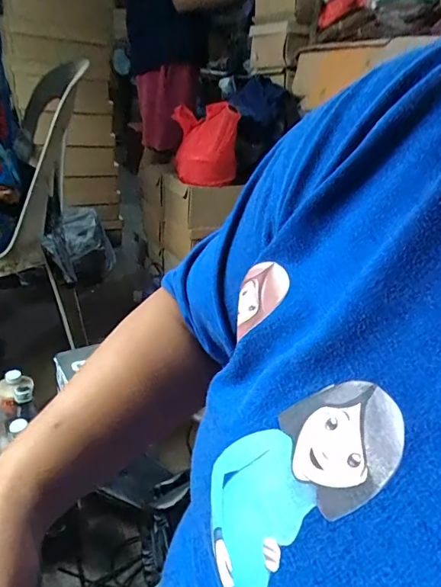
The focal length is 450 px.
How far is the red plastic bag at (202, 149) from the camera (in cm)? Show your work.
Edges: (214, 102), (214, 187)
Actual size ~ 20.6 cm
Size in pixels = 187 - 102 = 85 px
Depth = focal length * actual size / size in pixels = 450 * 20.6 / 85 = 109.1 cm
